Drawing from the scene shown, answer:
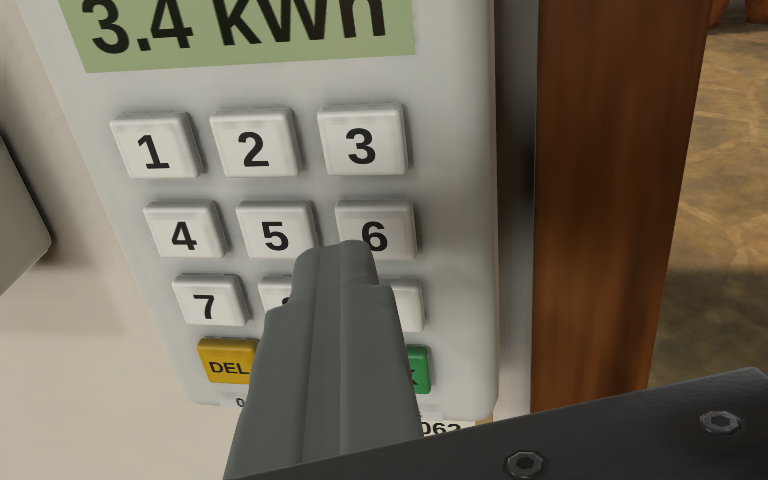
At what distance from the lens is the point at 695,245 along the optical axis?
94.12 inches

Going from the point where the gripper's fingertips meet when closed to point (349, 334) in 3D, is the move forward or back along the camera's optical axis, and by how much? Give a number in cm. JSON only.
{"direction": "back", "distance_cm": 6.1}

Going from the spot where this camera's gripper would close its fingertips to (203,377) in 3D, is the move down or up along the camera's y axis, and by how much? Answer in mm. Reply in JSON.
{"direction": "down", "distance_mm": 54}

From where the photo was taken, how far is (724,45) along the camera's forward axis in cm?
401.9

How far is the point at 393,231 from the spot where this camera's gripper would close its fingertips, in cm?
4.7

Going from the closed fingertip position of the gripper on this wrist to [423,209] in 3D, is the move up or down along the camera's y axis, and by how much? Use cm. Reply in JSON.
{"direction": "up", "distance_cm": 2.3}

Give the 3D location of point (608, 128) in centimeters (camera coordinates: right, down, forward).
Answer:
(8.3, -4.1, 23.4)

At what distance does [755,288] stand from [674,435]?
2.436m

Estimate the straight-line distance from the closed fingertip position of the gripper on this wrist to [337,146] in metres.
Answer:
0.050

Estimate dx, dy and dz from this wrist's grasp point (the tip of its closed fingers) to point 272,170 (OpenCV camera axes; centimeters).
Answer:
(-2.6, -3.6, 3.5)

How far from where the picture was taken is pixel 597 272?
0.891 ft

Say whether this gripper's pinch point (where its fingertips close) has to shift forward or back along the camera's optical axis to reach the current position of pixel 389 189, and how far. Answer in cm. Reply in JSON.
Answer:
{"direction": "forward", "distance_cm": 4.1}

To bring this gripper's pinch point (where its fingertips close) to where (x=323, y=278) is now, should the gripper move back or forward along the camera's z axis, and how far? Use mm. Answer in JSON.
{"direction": "back", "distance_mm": 27}

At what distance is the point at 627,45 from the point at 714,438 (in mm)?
182

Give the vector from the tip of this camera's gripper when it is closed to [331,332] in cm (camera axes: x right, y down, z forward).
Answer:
(0.2, 0.7, -5.6)

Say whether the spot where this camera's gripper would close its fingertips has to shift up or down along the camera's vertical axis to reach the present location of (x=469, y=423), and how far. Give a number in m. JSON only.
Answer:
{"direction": "down", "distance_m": 0.093}

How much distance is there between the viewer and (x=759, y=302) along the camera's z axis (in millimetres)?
2104

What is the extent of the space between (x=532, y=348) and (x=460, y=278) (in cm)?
8.3

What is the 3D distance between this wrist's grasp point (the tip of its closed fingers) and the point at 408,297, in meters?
0.063

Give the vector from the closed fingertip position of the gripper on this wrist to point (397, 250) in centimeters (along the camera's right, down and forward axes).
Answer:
(1.8, -0.8, 4.6)
